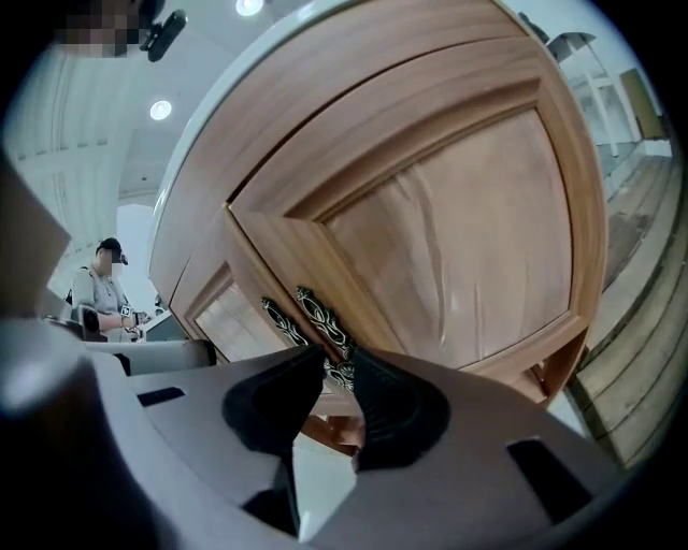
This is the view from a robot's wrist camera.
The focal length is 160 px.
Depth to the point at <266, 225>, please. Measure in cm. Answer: 10.5
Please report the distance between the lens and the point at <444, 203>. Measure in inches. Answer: 3.8
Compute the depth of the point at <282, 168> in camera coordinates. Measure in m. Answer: 0.088
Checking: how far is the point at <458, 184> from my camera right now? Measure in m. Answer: 0.073
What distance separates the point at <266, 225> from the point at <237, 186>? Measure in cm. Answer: 3.6
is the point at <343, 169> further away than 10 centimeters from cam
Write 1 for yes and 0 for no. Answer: 0
